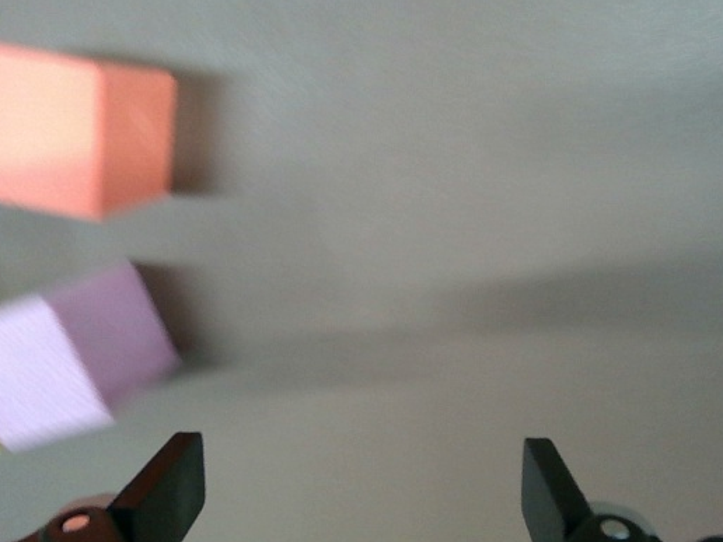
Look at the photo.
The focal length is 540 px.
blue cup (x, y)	not in the image
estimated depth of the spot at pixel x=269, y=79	253 millimeters
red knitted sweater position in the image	not in view
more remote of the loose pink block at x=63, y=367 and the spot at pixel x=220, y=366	the spot at pixel x=220, y=366
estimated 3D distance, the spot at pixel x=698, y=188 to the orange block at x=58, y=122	270 millimeters
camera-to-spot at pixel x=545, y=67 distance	230 millimeters
